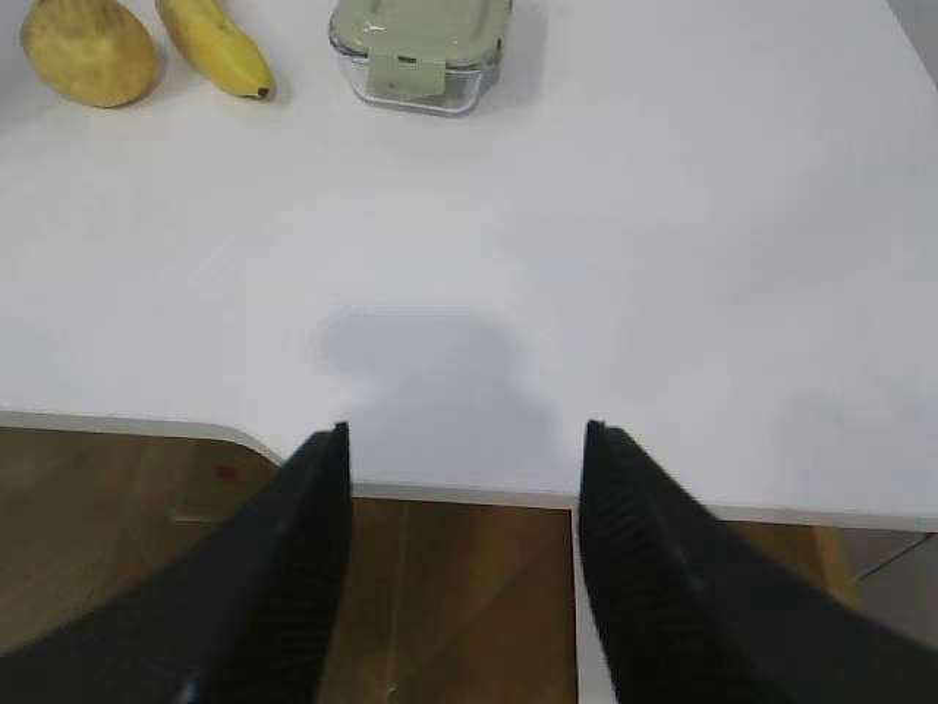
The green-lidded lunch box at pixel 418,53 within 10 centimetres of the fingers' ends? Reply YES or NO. NO
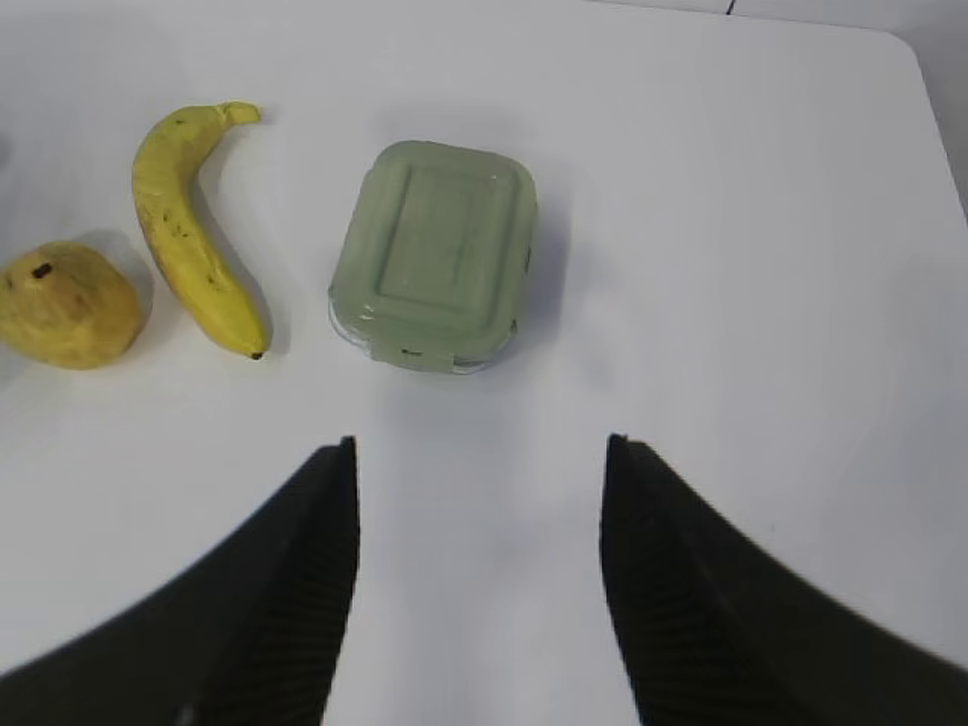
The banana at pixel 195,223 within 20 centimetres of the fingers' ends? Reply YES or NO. NO
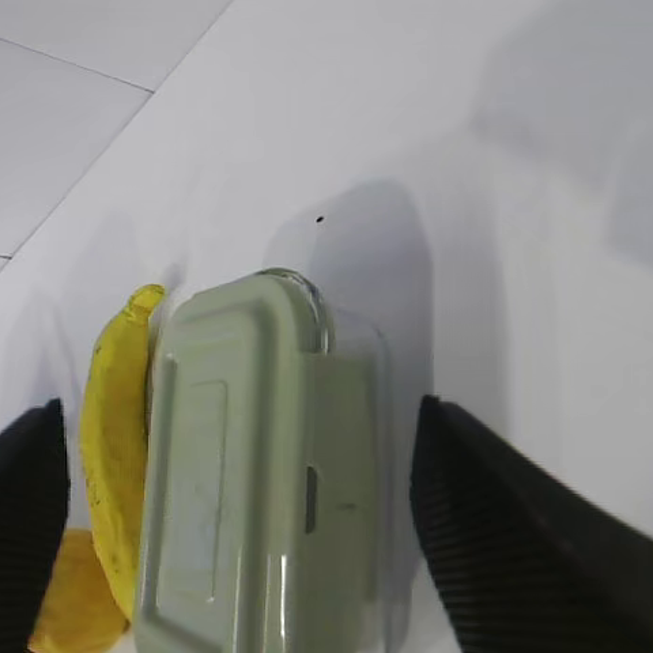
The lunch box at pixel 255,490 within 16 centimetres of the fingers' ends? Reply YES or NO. YES
